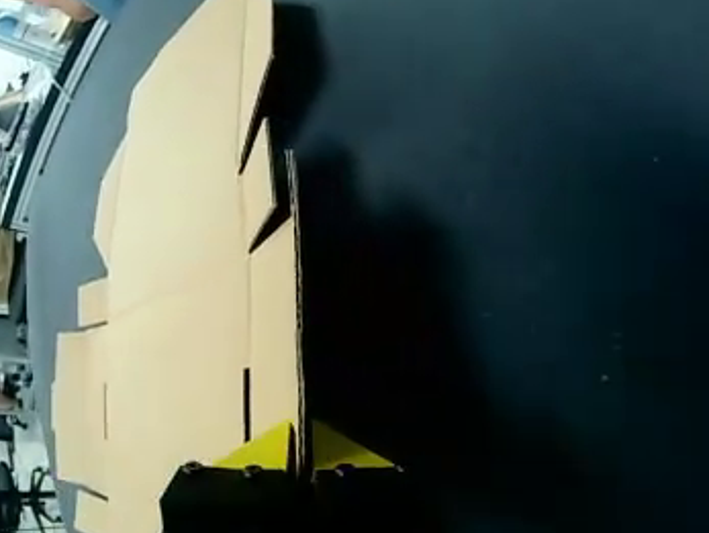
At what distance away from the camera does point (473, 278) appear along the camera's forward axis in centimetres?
13.7

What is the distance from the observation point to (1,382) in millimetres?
2729

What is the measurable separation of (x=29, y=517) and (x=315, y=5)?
13.042 feet

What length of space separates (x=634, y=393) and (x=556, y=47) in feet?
0.386

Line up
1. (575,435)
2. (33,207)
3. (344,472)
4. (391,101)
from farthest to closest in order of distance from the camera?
(33,207) > (391,101) > (575,435) > (344,472)

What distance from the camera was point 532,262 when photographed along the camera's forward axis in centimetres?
12.6

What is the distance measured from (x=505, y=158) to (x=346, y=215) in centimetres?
6.8

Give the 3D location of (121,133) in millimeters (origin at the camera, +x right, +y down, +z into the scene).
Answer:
(-225, -131, 362)

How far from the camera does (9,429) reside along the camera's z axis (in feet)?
9.954

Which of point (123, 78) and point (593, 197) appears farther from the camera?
point (123, 78)

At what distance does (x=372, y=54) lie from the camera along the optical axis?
0.602 feet

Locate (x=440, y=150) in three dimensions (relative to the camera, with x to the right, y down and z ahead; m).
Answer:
(0.033, -0.043, 0.154)

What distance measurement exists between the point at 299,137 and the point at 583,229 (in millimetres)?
132

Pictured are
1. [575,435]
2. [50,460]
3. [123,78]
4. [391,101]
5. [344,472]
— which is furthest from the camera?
[123,78]

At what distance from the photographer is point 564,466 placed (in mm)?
106

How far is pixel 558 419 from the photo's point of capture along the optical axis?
111 millimetres

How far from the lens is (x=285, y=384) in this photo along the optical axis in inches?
5.64

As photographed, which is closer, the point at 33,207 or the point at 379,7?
the point at 379,7

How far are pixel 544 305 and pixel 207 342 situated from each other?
0.138 metres

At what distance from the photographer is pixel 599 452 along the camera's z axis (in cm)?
10.1

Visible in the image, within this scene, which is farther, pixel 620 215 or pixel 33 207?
pixel 33 207

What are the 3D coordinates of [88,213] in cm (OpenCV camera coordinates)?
(-26.7, -5.4, 37.4)

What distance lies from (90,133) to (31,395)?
340.9 centimetres
